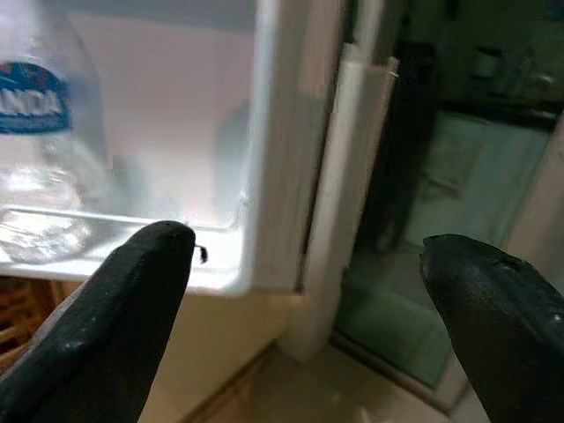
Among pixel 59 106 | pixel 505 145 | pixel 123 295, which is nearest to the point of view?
pixel 123 295

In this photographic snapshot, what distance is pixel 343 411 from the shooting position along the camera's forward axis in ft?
2.794

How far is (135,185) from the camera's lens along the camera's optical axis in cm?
28.0

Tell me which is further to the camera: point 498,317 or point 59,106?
point 59,106

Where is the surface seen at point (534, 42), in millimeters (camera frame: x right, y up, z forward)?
(575, 376, 809)

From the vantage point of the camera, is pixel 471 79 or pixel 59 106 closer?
pixel 59 106

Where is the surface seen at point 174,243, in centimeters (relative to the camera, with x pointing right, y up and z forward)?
(-2.6, -0.9, 8.6)

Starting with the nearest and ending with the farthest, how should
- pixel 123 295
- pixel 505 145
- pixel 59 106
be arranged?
pixel 123 295, pixel 59 106, pixel 505 145

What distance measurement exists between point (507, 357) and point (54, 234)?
0.306 m

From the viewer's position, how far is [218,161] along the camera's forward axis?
27.4 centimetres

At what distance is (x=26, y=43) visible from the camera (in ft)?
0.743

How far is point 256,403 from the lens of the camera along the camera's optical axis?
2.826 feet

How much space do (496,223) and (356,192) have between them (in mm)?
329

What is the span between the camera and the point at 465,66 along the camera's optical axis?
859mm

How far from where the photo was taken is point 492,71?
0.837 meters

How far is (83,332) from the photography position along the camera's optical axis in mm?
56

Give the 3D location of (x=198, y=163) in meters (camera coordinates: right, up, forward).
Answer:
(-0.064, 0.034, 0.275)

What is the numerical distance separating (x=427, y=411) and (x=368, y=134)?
0.678 metres

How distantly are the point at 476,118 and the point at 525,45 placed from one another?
7.41 inches

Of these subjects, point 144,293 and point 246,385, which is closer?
point 144,293

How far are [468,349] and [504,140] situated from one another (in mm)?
915

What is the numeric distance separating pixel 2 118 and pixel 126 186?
89 mm

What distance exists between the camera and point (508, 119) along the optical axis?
826 mm
